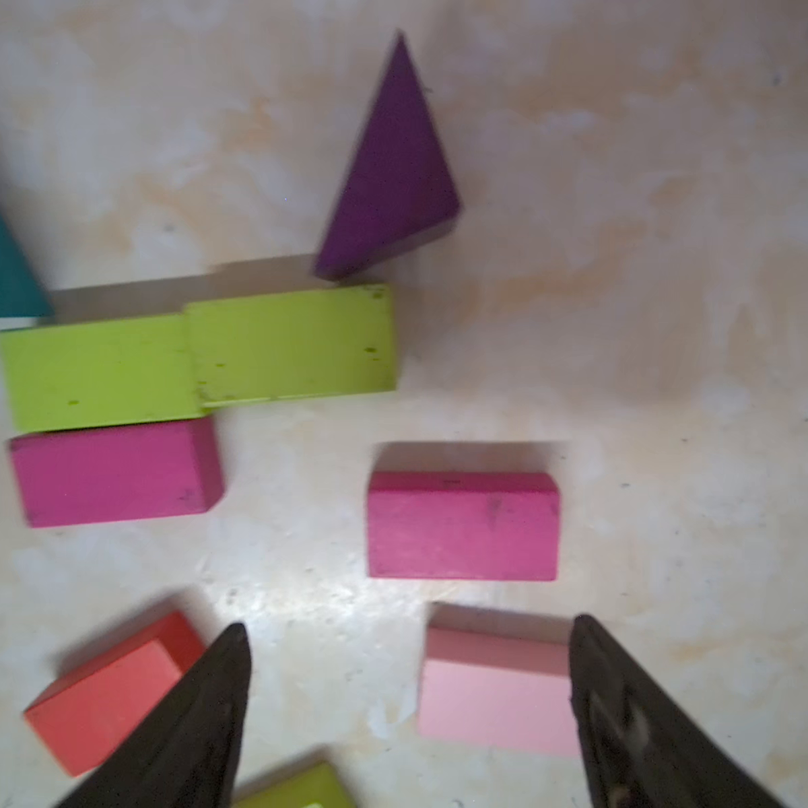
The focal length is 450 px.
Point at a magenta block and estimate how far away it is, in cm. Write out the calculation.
Position in the image: (451, 526)
Edges: (367, 525), (559, 527)
Span in the image = √((559 - 367)² + (527 - 525)²) = 192 px
Physical span ≈ 5.9 cm
Depth = focal length × physical span / span in the image = 450 × 5.9 / 192 = 13.8 cm
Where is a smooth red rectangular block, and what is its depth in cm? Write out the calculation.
Position in the image: (87, 711)
Edges: (47, 747), (193, 630)
Span in the image = √((193 - 47)² + (747 - 630)²) = 187 px
Physical span ≈ 6.3 cm
Depth = focal length × physical span / span in the image = 450 × 6.3 / 187 = 15.2 cm
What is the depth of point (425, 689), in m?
0.15
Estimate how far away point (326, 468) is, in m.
0.15
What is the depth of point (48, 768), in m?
0.18
